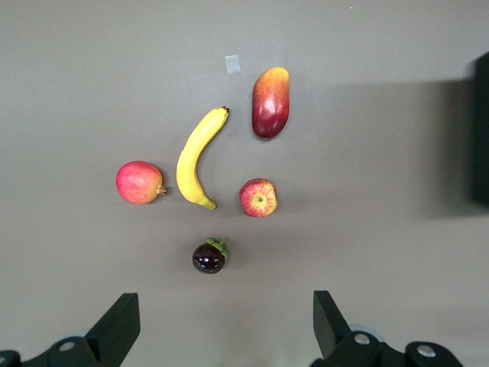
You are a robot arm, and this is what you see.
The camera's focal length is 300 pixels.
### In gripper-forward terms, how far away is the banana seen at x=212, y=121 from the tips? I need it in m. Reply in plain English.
About 0.362 meters along the axis.

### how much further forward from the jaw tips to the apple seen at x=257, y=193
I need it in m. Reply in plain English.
I'd say 0.352 meters.

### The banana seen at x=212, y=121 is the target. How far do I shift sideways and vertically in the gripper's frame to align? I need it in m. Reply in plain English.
To center the banana seen at x=212, y=121 on the tool axis, the gripper moves 0.049 meters to the left and 0.143 meters up.

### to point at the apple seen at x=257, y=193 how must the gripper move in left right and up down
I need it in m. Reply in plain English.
The offset is 0.027 meters to the right and 0.021 meters up.

